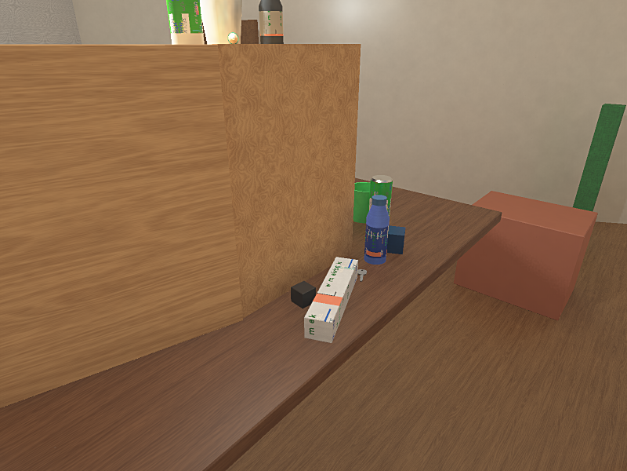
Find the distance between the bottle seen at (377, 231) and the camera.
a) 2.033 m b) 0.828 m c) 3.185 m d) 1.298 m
b) 0.828 m
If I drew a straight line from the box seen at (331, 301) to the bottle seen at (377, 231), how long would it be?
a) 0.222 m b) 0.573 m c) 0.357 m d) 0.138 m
a) 0.222 m
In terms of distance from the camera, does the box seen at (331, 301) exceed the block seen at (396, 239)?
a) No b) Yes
a) No
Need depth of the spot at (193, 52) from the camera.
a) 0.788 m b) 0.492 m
b) 0.492 m
